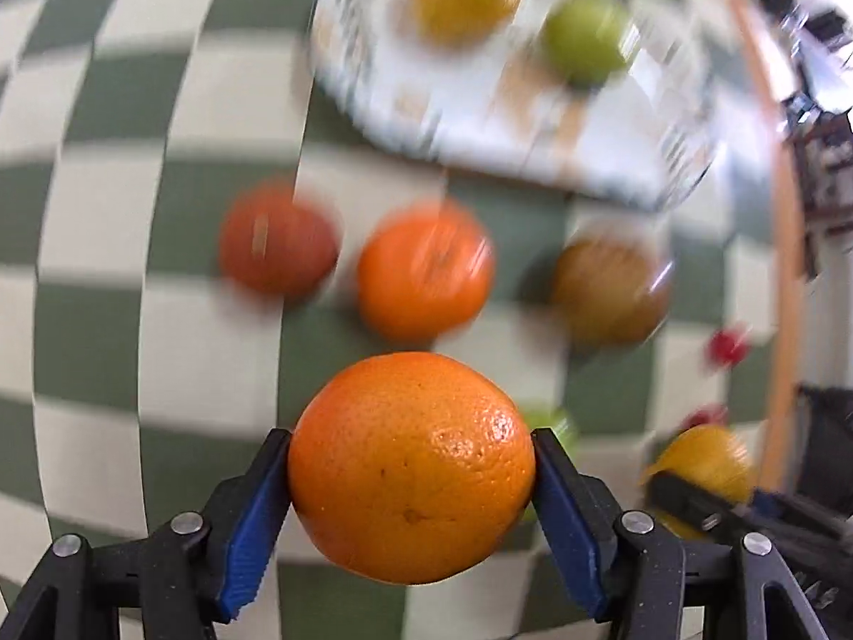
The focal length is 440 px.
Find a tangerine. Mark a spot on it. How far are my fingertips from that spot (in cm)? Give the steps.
Where the fingertips would meet: at (407, 433), depth ≈ 13.1 cm
Tangerine: at (426, 271), depth ≈ 18.9 cm
Ahead = object depth - fingertip depth = 18.9 - 13.1 = 5.8 cm
Right of the fingertips ≈ 0.8 cm
Down from the fingertips ≈ -5.6 cm
Total distance = sqrt(ahead^2 + right^2 + down^2) = sqrt(5.8^2 + 0.8^2 + (-5.6)^2) = 8.1 cm
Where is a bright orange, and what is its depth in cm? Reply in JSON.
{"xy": [412, 468], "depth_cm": 8.7}
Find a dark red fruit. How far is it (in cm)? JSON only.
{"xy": [280, 239], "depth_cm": 17.1}
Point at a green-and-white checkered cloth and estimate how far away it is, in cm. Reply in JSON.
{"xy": [48, 278], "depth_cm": 19.4}
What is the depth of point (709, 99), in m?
0.281
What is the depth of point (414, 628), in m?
0.233
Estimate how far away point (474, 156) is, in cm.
21.9
